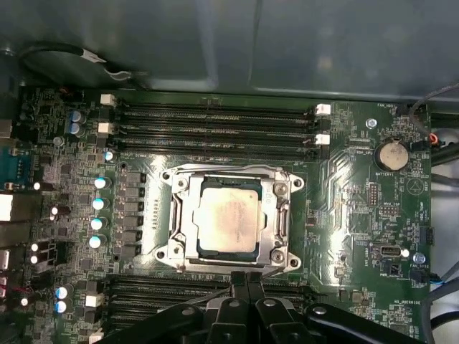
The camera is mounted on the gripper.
Question: Is the round coin battery narrow enough to fit between gripper fingers opened all the way to 9.8 mm?
Answer: no

Question: Horizontally in the photo, is the path from the motherboard at (345, 186) to the cpu cover at (276, 215) to the right or to the left?
Answer: left

Question: If the robot picked up the round coin battery, would it need to carry it left or right to reach the cpu cover at (276, 215)?
Answer: left

Question: Which way does the round coin battery have to go in the picture to reach the cpu cover at (276, 215)? Up or down?
Answer: down

